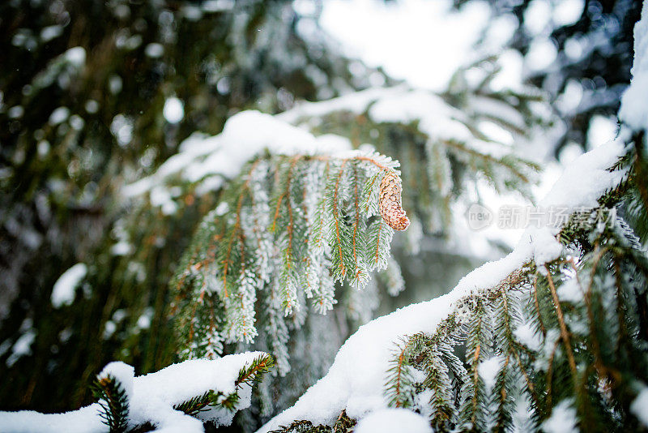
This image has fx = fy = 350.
Q: Depth estimate for the clump of snow @ <234, 152>, please.
A: Around 578 mm
